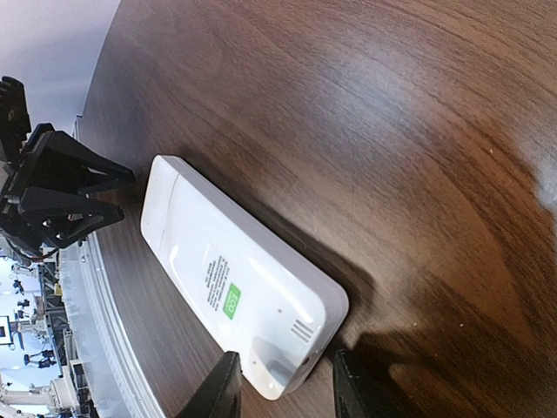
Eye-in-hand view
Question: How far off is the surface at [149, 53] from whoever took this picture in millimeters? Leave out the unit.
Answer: 228

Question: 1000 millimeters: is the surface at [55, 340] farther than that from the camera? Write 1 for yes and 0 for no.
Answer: 1

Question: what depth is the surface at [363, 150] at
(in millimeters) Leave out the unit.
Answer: 94

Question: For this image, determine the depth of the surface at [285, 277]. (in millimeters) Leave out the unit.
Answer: 95

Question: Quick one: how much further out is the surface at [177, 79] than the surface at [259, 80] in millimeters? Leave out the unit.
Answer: 57

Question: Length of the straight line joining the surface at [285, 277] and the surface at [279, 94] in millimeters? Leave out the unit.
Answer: 75

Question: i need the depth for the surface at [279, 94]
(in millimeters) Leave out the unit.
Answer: 119

